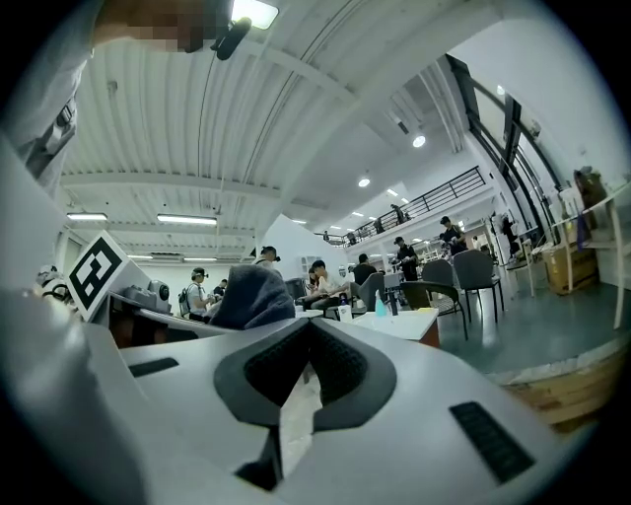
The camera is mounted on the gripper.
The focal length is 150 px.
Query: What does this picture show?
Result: A fisheye view past a gripper's dark fingertips shows a bright, white, high-ceilinged room where several people stand or sit among tables and chairs.
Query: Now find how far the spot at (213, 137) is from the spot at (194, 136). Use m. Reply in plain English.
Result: Straight line: 0.24 metres.
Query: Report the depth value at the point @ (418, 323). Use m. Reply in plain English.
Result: 0.70 metres.
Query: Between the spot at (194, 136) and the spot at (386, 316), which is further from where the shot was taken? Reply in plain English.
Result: The spot at (194, 136) is more distant.
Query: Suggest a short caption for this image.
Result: Gripper's view of a busy workspace
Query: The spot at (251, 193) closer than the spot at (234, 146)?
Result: No
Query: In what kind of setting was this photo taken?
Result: It was taken indoors in a large, open workspace with a high white ceiling and an upper level with a railing.
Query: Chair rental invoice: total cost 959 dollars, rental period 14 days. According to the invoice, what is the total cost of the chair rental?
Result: 959 dollars
